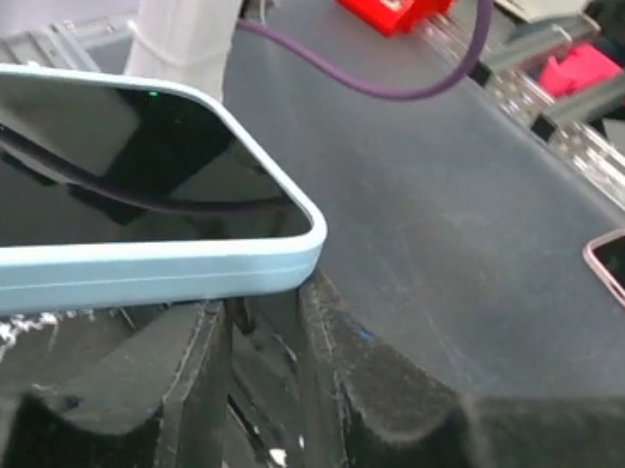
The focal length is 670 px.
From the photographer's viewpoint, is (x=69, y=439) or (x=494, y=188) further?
(x=494, y=188)

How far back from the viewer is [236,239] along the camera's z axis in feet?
0.394

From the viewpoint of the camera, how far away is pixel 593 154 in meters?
0.814

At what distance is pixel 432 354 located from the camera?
59.2 cm

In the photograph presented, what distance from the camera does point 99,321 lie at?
53.2cm

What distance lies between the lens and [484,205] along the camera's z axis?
71.9cm

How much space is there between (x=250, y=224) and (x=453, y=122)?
0.703 meters

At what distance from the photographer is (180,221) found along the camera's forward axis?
0.392 feet

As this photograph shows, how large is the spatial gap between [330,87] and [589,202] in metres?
0.319

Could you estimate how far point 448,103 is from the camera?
0.812 meters

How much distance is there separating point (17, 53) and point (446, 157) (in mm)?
481

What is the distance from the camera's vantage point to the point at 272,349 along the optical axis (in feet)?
1.824

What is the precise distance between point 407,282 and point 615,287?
0.729 ft

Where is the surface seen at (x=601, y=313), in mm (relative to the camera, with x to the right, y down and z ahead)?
(279, 76, 668)

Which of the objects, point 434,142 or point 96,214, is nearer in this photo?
point 96,214

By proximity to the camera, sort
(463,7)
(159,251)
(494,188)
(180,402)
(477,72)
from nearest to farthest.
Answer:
(180,402)
(159,251)
(494,188)
(477,72)
(463,7)

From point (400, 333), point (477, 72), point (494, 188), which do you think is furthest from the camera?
point (477, 72)

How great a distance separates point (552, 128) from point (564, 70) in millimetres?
134

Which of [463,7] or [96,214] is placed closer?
[96,214]

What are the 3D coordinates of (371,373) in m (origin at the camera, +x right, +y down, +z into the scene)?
(0.007, 0.017, 0.086)

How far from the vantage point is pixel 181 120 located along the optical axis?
0.511ft

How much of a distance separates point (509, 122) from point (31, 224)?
78.0 cm

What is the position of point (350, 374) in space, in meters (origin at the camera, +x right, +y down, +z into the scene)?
(0.005, 0.017, 0.085)
